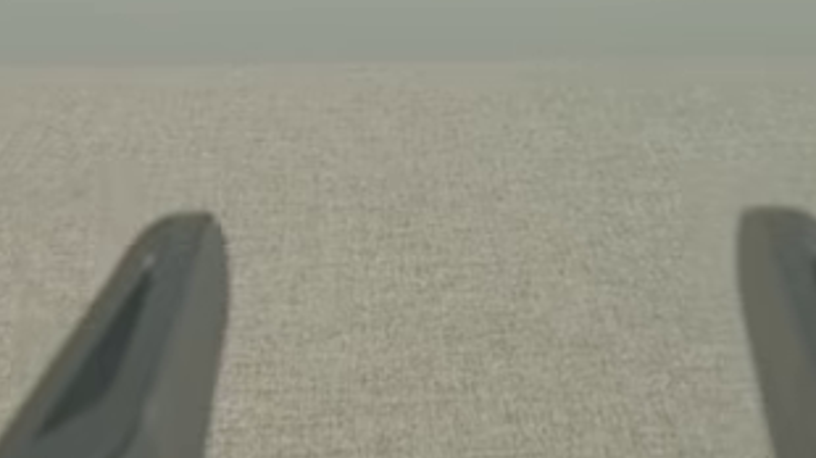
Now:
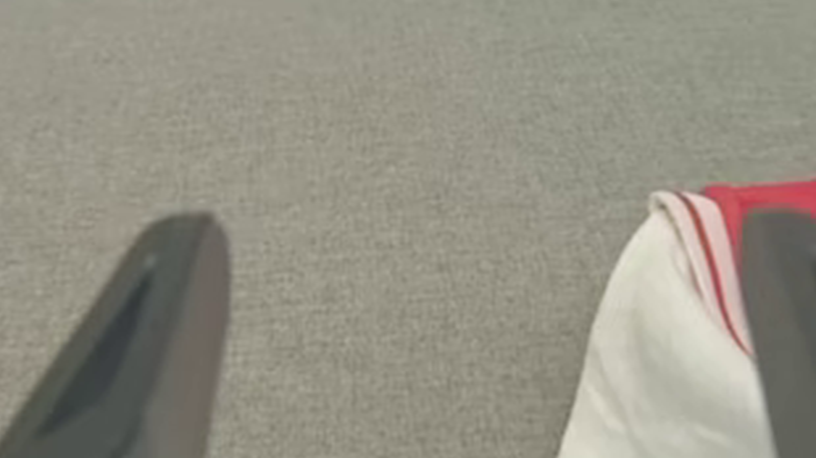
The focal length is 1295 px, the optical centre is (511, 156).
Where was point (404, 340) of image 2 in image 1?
out of view
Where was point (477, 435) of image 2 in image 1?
out of view
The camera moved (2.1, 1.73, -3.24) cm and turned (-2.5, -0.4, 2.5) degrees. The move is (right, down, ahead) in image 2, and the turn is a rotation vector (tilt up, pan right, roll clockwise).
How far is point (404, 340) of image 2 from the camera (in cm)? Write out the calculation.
In image 1: out of view, so can't triangulate
Depth ≈ 29.7 cm
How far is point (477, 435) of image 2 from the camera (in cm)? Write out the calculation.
In image 1: out of view, so can't triangulate
Depth ≈ 27.3 cm
